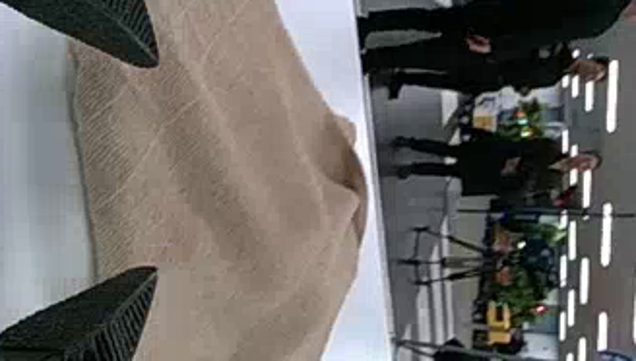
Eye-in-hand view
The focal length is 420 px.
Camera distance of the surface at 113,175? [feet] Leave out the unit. 0.7
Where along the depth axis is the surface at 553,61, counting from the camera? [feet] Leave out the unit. 9.6
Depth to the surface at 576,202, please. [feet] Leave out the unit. 20.2
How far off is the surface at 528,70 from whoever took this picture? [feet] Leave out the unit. 9.9
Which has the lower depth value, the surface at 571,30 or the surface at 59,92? surface at 59,92
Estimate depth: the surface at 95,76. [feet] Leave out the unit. 0.7
